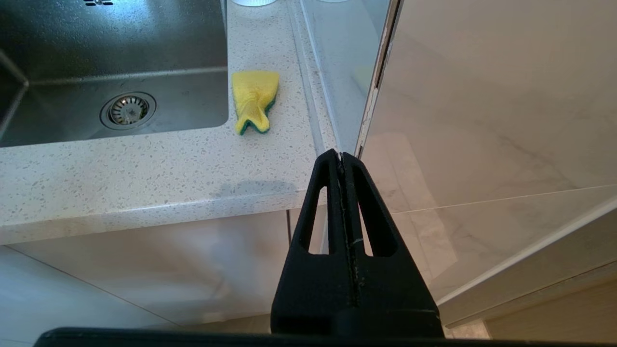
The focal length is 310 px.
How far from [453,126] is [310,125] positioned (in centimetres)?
18.1

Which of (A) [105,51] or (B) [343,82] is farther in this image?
(A) [105,51]

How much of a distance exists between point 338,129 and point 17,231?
334 millimetres

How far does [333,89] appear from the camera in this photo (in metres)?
0.293

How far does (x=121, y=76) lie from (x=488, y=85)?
77.1 cm

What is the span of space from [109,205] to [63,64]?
562mm

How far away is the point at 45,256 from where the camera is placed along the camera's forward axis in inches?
14.37

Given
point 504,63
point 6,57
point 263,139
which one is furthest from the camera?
point 6,57

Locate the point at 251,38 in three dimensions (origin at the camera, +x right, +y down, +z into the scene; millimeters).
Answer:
(-89, -209, 463)

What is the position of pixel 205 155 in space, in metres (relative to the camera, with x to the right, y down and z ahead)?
(-0.117, -0.023, 0.343)

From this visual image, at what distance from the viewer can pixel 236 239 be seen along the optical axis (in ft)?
1.324

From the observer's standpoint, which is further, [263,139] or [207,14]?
[207,14]

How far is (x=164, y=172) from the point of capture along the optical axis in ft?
1.081

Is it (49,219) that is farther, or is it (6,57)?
(6,57)

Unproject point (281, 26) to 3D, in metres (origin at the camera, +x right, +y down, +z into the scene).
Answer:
(-0.045, -0.235, 0.480)

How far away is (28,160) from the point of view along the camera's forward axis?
329 millimetres

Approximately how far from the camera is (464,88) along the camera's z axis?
194 millimetres

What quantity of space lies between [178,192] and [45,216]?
0.128 meters

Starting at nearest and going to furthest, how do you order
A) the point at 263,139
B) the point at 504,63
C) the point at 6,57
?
the point at 504,63 < the point at 263,139 < the point at 6,57

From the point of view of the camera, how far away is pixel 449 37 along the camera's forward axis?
0.536 ft

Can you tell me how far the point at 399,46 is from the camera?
0.543ft

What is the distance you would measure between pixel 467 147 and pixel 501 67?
0.077 metres

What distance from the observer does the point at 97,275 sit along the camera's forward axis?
42.8 cm
